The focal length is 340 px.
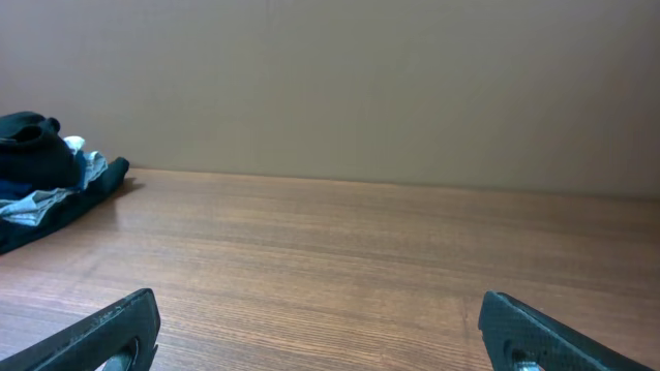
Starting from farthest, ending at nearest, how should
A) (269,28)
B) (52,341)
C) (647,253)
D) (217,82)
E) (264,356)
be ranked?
(217,82) → (269,28) → (647,253) → (264,356) → (52,341)

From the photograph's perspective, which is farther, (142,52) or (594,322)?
(142,52)

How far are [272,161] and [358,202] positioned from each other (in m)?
0.200

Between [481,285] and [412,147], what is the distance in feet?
0.920

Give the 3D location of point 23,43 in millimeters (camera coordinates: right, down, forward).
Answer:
(-598, -276, 642)

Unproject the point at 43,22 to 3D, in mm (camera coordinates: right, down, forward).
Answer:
(-532, -304, 612)

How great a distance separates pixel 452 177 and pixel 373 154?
0.479 ft

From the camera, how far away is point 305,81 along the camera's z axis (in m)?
0.571

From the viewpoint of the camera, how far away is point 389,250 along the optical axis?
44.0cm

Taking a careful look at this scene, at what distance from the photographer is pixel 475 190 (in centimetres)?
59.4

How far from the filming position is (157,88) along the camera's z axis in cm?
63.1

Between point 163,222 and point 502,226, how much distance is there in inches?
19.94

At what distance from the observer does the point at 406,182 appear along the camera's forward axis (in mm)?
623

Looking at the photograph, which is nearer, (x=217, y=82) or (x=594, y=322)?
(x=594, y=322)

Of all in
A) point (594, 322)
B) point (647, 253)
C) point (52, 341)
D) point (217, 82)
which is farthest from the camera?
point (217, 82)

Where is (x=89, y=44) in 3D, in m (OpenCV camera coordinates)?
(-0.450, -0.263, 0.616)

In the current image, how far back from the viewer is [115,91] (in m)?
0.652

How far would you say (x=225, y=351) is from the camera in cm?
30.2

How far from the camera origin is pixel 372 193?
58.9 cm

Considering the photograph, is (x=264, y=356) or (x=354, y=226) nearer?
(x=264, y=356)

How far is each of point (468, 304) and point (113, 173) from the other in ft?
2.010

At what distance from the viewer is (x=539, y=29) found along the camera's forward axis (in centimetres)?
47.2

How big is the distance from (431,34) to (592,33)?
0.705 ft
